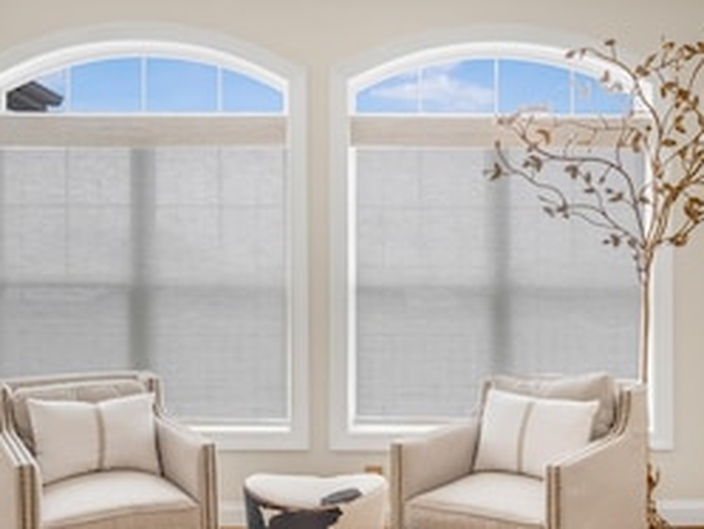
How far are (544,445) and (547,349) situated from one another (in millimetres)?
1154

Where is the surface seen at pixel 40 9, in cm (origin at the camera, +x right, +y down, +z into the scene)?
(-143, -117, 428)

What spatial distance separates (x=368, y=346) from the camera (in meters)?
4.36

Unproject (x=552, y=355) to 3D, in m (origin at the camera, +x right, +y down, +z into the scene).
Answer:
(0.94, 0.43, 4.38)

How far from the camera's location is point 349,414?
4.30 m

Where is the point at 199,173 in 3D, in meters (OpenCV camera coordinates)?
(-0.71, -0.42, 4.34)

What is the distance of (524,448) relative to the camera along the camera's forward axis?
3.31m

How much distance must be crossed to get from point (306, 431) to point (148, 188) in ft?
4.44

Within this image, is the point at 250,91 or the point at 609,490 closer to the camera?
the point at 609,490

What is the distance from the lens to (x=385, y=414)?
14.3 feet

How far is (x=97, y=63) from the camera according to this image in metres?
4.42

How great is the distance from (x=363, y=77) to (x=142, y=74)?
1.04 meters

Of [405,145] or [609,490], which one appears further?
[405,145]

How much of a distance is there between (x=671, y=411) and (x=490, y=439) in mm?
1312

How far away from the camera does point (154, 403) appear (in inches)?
138

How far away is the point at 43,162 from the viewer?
4339mm

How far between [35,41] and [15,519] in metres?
2.36

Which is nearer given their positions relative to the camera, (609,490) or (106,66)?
(609,490)

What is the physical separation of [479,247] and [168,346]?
154 cm

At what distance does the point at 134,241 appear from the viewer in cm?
435

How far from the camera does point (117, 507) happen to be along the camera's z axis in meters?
2.91
